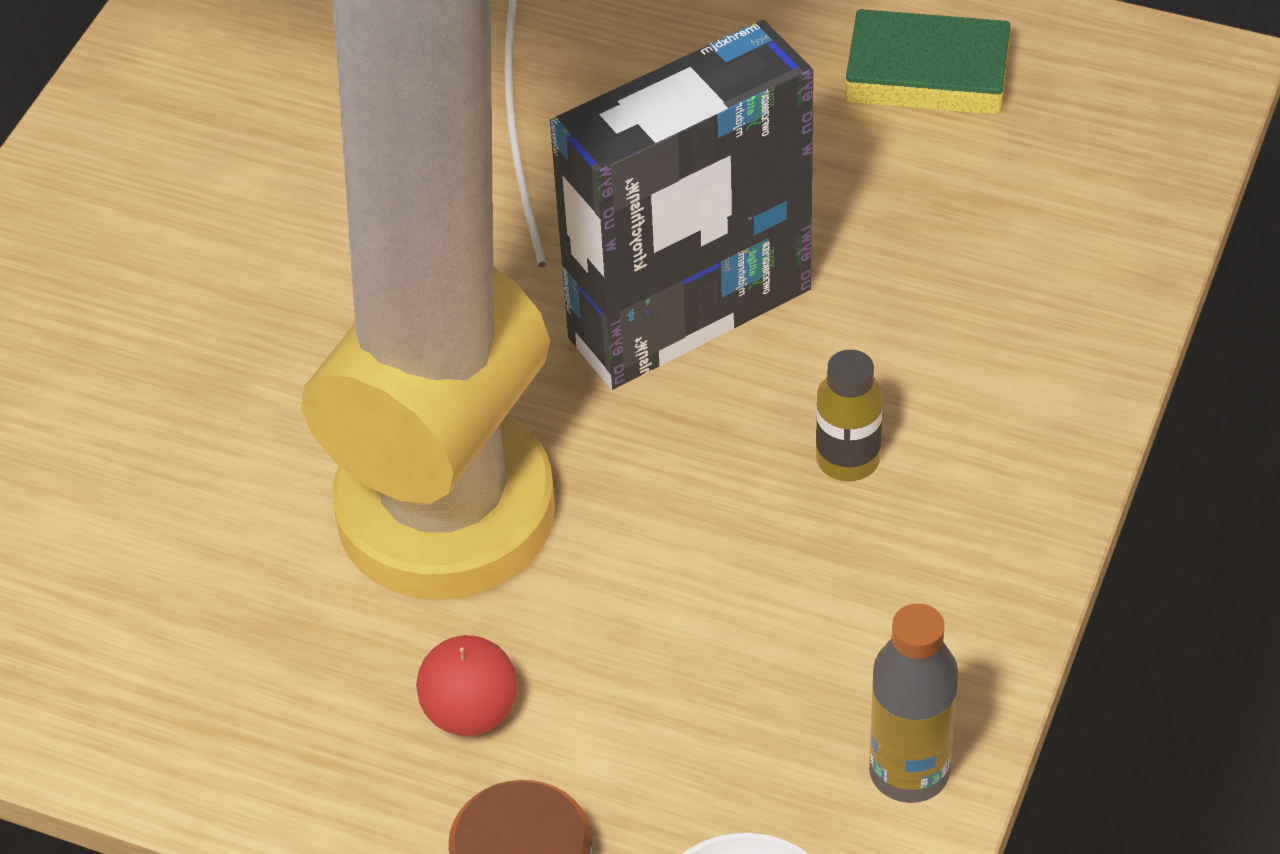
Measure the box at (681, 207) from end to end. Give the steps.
Real size ≈ 18.3 cm
Edges: (562, 263), (812, 146)
Size in the image = √((812 − 562)² + (263 − 146)²) = 276 px
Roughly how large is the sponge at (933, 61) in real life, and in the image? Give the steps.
Real size ≈ 11.4 cm
Edges: (849, 54), (1005, 67)
Size in the image = √((1005 − 849)² + (67 − 54)²) = 157 px
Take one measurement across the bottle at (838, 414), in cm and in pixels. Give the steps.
Real size ≈ 4.2 cm
Edges: (816, 414), (881, 414)
Size in the image = 881 − 816 = 65 px
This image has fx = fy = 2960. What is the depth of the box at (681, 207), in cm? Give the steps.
Depth = focal length × real size / size in the image = 2960 × 18.3 / 276 = 196.3 cm
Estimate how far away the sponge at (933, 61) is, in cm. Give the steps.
Depth = focal length × real size / size in the image = 2960 × 11.4 / 157 = 214.9 cm
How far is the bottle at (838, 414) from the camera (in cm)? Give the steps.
Depth = focal length × real size / size in the image = 2960 × 4.2 / 65 = 191.3 cm
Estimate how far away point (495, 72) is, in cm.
222.5
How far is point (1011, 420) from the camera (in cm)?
199.2
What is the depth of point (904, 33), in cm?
219.6
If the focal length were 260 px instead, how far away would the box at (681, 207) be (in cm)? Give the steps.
Depth = focal length × real size / size in the image = 260 × 18.3 / 276 = 17.2 cm
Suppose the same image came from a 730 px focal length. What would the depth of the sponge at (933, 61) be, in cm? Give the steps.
Depth = focal length × real size / size in the image = 730 × 11.4 / 157 = 53.0 cm
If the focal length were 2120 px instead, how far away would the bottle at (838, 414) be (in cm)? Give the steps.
Depth = focal length × real size / size in the image = 2120 × 4.2 / 65 = 137.0 cm
